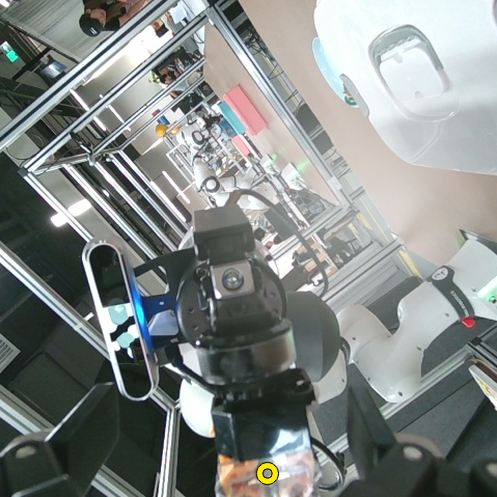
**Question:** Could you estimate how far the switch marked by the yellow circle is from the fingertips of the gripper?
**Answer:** About 15 centimetres from the switch marked by the yellow circle.

